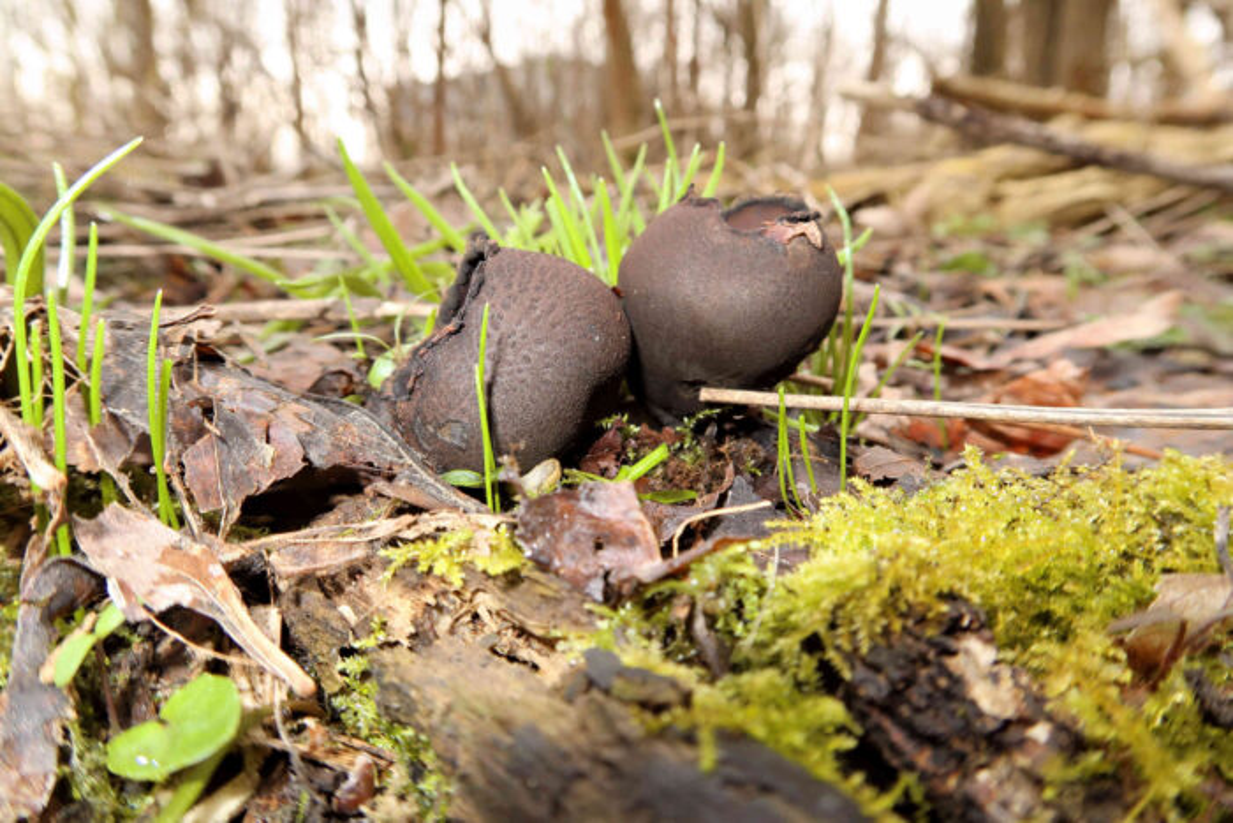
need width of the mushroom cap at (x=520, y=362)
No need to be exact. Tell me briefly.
roughly 5 cm
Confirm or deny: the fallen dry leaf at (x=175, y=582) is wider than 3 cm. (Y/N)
N
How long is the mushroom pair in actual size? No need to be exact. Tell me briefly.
9 cm, roughly.
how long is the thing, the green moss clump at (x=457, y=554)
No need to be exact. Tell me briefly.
I make the green moss clump at (x=457, y=554) about 2 cm.
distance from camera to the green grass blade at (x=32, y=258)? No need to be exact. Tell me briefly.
The camera is 15 cm from the green grass blade at (x=32, y=258).
